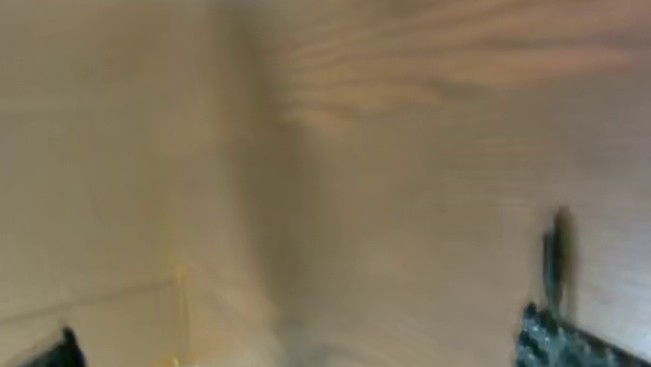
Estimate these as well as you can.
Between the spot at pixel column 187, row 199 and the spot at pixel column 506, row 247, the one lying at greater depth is the spot at pixel column 187, row 199.
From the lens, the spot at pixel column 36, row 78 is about seventy-seven centimetres away.
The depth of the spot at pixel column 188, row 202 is seventy-two centimetres.
